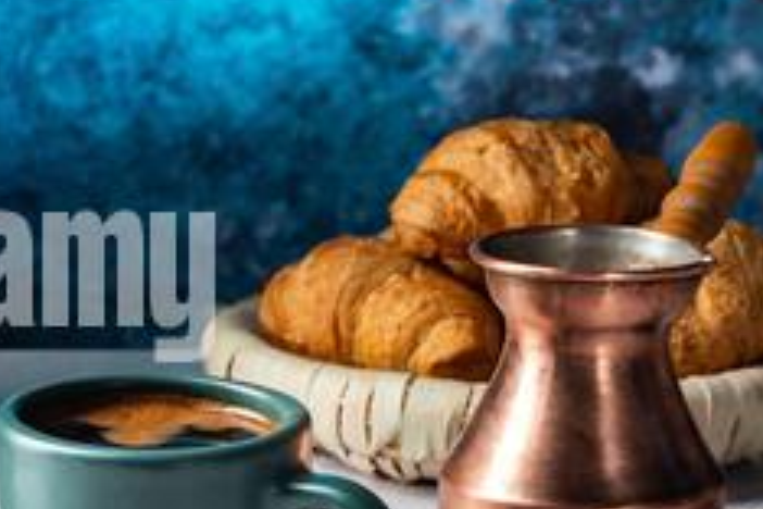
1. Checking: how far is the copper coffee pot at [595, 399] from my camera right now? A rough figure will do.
96 cm.
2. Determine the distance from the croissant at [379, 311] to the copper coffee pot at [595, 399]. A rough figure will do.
18 cm.
